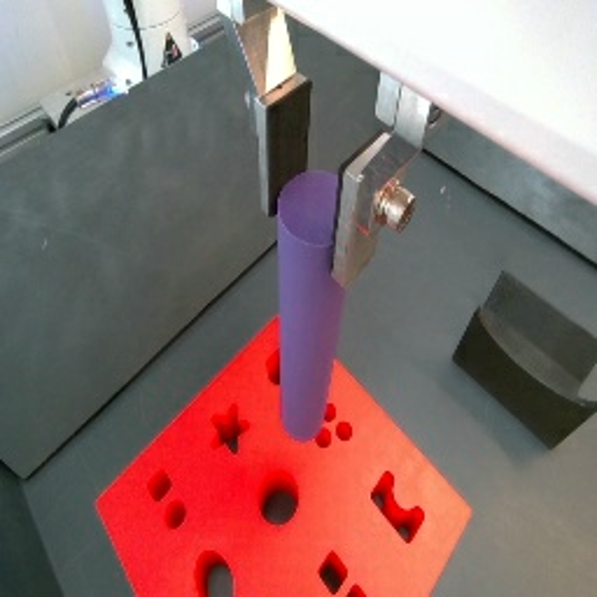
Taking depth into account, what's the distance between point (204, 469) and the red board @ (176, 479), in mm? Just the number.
25

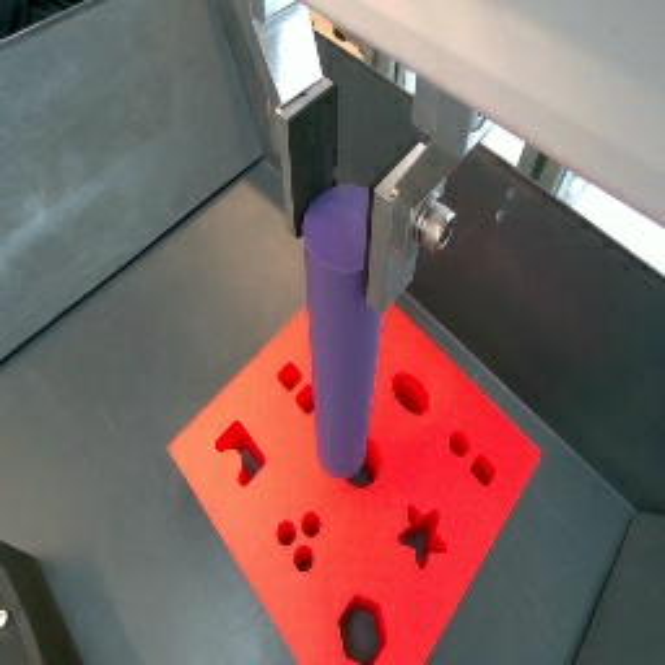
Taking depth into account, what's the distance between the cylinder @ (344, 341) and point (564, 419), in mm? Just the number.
326

